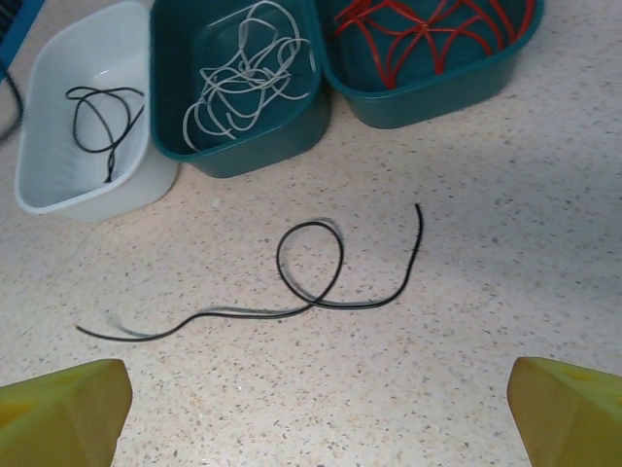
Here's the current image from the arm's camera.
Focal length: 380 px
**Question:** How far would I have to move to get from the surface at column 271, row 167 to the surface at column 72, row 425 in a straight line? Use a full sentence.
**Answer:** The surface at column 271, row 167 and the surface at column 72, row 425 sit about 0.314 m from each other.

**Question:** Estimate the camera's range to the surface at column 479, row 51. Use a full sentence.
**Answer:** The depth at the surface at column 479, row 51 is 0.336 m.

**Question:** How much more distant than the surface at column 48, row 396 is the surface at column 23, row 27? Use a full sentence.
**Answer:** The surface at column 23, row 27 is farther from the camera than the surface at column 48, row 396 by 0.558 m.

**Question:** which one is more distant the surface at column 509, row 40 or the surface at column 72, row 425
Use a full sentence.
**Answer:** Of the surface at column 509, row 40 and the surface at column 72, row 425, the more distant from the viewpoint is the surface at column 509, row 40.

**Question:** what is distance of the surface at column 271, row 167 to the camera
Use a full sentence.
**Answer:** From where the picture was taken, the surface at column 271, row 167 is about 0.370 m away.

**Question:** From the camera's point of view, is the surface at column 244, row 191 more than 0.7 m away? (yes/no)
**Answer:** no

